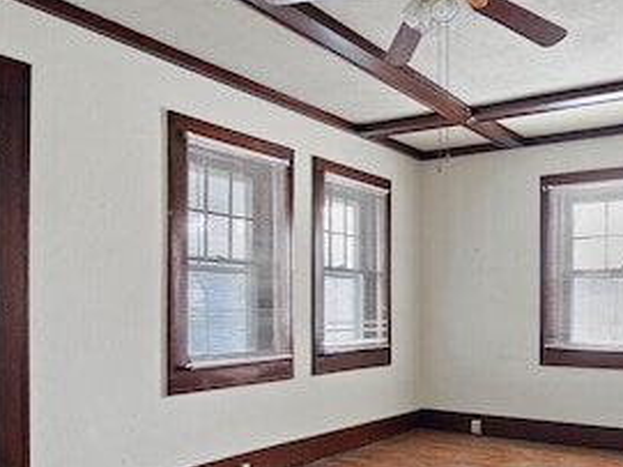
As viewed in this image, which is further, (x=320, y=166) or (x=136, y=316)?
(x=320, y=166)

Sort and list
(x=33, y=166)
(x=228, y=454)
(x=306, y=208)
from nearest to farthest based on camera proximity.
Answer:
(x=33, y=166) → (x=228, y=454) → (x=306, y=208)

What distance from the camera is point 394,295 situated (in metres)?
6.19

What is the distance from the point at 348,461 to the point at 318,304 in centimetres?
126

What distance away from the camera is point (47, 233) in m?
3.74

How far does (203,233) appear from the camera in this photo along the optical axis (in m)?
4.61

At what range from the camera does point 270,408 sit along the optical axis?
192 inches

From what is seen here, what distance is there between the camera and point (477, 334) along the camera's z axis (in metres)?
6.09

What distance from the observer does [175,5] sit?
12.3 feet

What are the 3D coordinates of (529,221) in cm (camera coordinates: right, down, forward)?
(200, -11, 585)

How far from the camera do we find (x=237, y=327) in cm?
479

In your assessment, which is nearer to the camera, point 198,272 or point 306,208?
point 198,272

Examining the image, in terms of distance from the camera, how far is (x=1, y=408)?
3.46 m

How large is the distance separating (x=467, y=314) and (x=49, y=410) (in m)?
3.79

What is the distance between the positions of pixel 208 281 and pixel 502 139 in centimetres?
289

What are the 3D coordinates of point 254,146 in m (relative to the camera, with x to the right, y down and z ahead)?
(-0.36, -0.60, 4.94)

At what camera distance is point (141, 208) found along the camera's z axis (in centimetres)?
420

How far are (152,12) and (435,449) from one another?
384 centimetres

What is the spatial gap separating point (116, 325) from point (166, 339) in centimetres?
35

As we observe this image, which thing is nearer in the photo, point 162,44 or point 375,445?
point 162,44

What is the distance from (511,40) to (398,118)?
1.79 m

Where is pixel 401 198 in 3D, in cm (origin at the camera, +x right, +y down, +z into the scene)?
(89, -32, 642)

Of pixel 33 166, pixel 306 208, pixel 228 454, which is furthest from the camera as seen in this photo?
pixel 306 208
